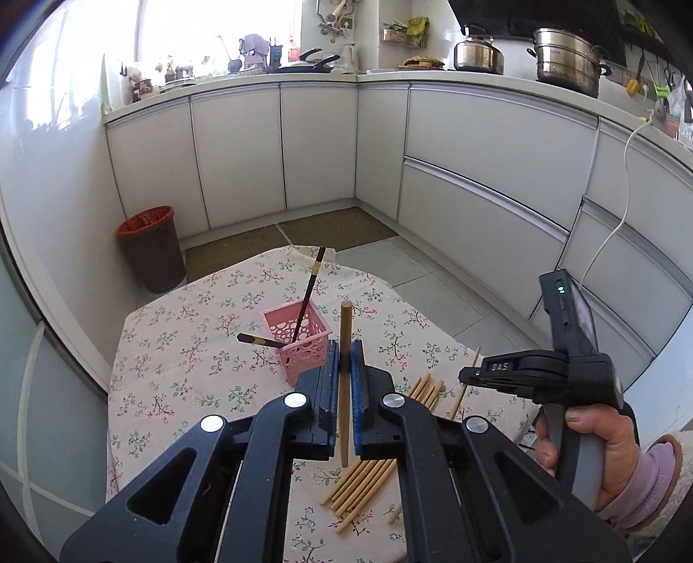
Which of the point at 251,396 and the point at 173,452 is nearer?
the point at 173,452

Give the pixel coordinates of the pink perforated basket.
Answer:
[302, 338]

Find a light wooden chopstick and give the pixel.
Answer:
[345,329]

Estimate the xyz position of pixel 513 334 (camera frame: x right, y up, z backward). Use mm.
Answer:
(580, -178, -790)

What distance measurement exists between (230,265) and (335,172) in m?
0.722

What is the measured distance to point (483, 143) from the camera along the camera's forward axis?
673mm

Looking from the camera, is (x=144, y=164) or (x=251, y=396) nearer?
(x=251, y=396)

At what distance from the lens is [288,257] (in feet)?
2.076

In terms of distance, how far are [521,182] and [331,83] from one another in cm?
96.9

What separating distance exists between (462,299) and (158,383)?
95.9 centimetres

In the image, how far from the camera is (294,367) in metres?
0.347

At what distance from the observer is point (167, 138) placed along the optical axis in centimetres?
81.2

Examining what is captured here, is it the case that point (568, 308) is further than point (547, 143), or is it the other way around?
point (547, 143)

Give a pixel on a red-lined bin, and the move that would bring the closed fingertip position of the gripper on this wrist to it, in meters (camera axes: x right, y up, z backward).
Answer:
(152, 247), offset (-0.729, 0.169, -0.671)

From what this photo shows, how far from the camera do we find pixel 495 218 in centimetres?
74.1

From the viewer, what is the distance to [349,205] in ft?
5.003

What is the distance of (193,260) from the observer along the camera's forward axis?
1098 mm

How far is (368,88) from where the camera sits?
3.363 ft

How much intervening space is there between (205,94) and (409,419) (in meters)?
1.248

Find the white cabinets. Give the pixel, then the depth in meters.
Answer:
(477, 173), 0.742 meters

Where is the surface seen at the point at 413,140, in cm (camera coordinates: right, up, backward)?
(26.7, 56.8, -93.6)
